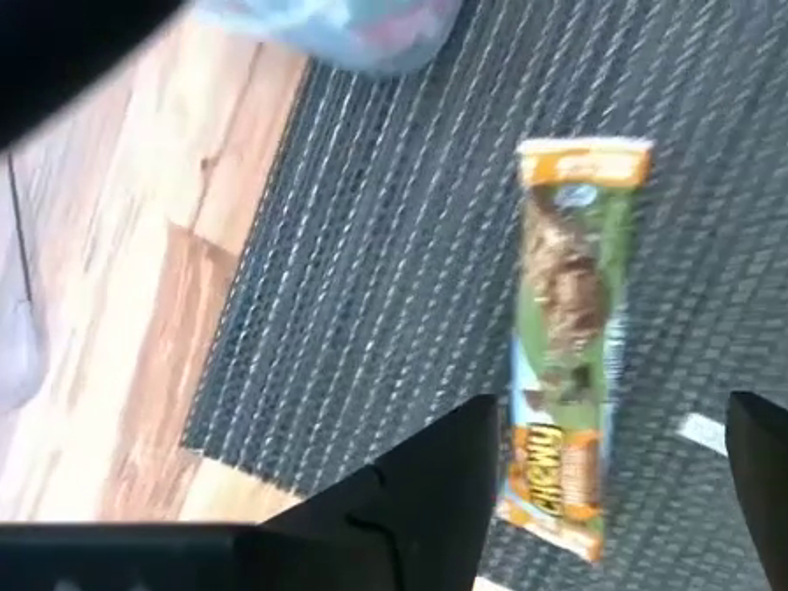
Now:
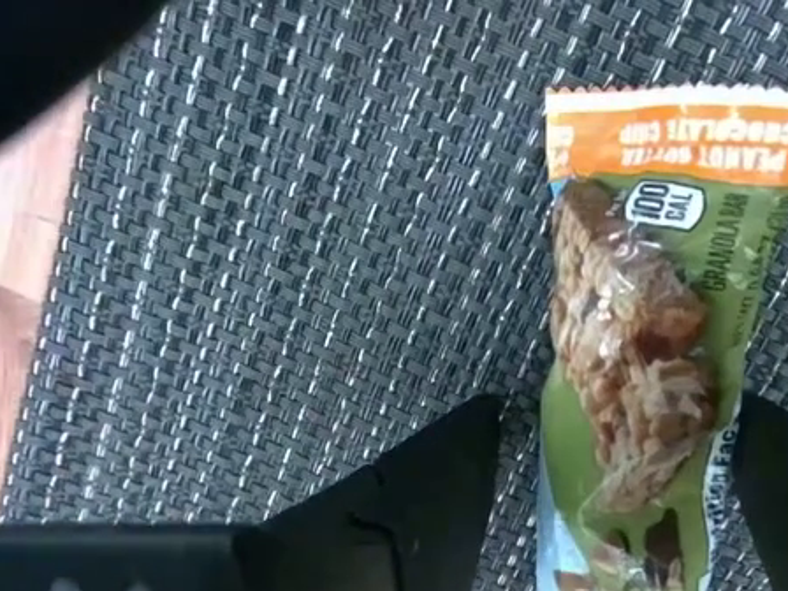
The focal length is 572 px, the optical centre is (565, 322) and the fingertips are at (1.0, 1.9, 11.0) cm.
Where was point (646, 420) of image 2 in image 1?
[568, 302]
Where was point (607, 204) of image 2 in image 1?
[550, 196]
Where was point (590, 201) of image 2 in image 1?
[541, 194]
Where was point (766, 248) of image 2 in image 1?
[626, 214]
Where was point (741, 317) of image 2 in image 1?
[618, 252]
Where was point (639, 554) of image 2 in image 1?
[567, 382]
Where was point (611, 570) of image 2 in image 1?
[552, 389]
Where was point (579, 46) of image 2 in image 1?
[534, 119]
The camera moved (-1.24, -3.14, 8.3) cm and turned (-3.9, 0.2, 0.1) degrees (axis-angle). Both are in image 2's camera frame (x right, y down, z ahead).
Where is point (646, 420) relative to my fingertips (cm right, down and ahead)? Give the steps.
Same point in image 1: (568, 302)
Lens distortion: small
Without the rotation = (568, 302) rotated by (3.9, -0.2, -0.1) degrees = (566, 263)
Shift in y = 263 - 420 = -157 px
Pixels from centre = 263 - 322 = -59 px
Depth = (focal length * move down - pixels from centre * move ahead) / shift = (572 * (-3.14) - (-59) * 8.3) / (-157) = (-1796.08 - (-489.7)) / (-157) = -1306.38 / (-157) = 8.3 cm
Right of the camera = (x - centre x) * depth / focal length = (646 - 565) * 8.3 / 572 = 1.2 cm
Down from the camera = (y - centre y) * depth / focal length = (420 - 322) * 8.3 / 572 = 1.4 cm
From the fingertips = (right, down, depth) - fingertips = (1.2, 1.4, 8.3) - (1.0, 1.9, 11.0) = (0.2, -0.5, -2.7) cm
If I closed now, would that point be between the fingertips? maybe
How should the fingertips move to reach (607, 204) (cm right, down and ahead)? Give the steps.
Same point in image 1: (550, 196)
Lens distortion: small
Without the rotation = (550, 196) rotated by (3.9, -0.2, -0.1) degrees = (547, 155)
Shift in x = 547 - 607 = -60 px
Pixels from centre = 547 - 565 = -18 px
Depth = (focal length * move right - pixels from centre * move ahead) / shift = (572 * (-1.24) - (-18) * 8.3) / (-60) = (-709.28 - (-149.4)) / (-60) = -559.88 / (-60) = 9.3 cm
Right of the camera = (x - centre x) * depth / focal length = (607 - 565) * 9.3 / 572 = 0.7 cm
Down from the camera = (y - centre y) * depth / focal length = (204 - 322) * 9.3 / 572 = -1.9 cm
From the fingertips = (right, down, depth) - fingertips = (0.7, -1.9, 9.3) - (1.0, 1.9, 11.0) = (-0.3, -3.8, -1.7) cm
If I closed now, would that point be between the fingertips? no
